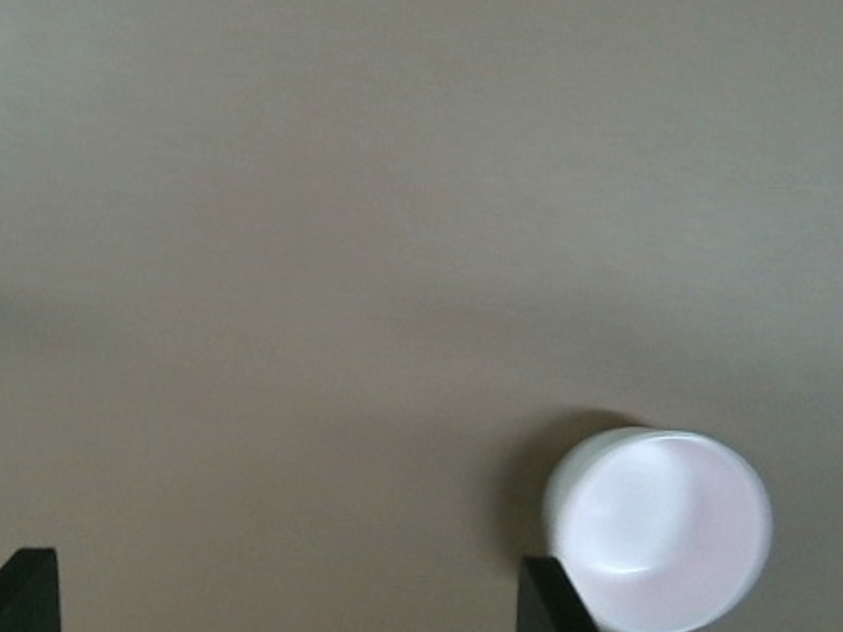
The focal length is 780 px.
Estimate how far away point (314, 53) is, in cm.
42.6
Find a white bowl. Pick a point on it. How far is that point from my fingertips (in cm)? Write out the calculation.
Where the fingertips would meet: pixel (289, 599), depth ≈ 16.4 cm
White bowl: pixel (656, 516), depth ≈ 45.7 cm
Forward = object depth − fingertip depth = 45.7 − 16.4 = 29.3 cm
Right of the fingertips ≈ 19.8 cm
Down from the fingertips ≈ 6.2 cm
Distance = √(forward² + right² + down²) = √(29.3² + 19.8² + 6.2²) = 35.9 cm
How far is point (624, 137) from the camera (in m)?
0.444
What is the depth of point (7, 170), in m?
0.423
